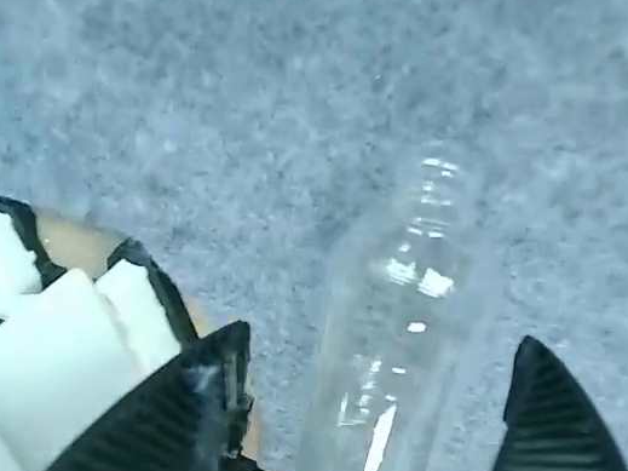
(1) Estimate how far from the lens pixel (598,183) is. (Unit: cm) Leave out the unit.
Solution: 13.4
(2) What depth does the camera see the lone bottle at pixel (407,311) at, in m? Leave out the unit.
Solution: 0.166
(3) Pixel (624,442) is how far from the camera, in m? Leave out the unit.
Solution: 0.165
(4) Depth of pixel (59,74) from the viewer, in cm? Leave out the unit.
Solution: 16.1
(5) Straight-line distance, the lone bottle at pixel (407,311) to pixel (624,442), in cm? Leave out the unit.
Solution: 7.5
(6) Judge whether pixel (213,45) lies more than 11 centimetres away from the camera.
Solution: Yes
